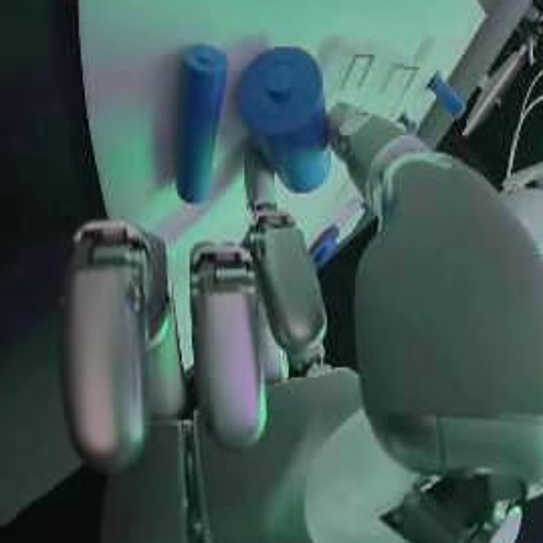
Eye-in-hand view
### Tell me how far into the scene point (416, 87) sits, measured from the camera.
Point (416, 87) appears at a camera distance of 0.195 metres.

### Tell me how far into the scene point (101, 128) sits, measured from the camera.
Point (101, 128) appears at a camera distance of 0.075 metres.

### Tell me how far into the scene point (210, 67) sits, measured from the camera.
Point (210, 67) appears at a camera distance of 0.071 metres.

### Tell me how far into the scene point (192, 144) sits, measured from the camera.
Point (192, 144) appears at a camera distance of 0.087 metres.

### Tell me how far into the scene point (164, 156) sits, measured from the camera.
Point (164, 156) appears at a camera distance of 0.101 metres.

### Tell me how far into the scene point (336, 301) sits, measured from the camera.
Point (336, 301) appears at a camera distance of 0.538 metres.

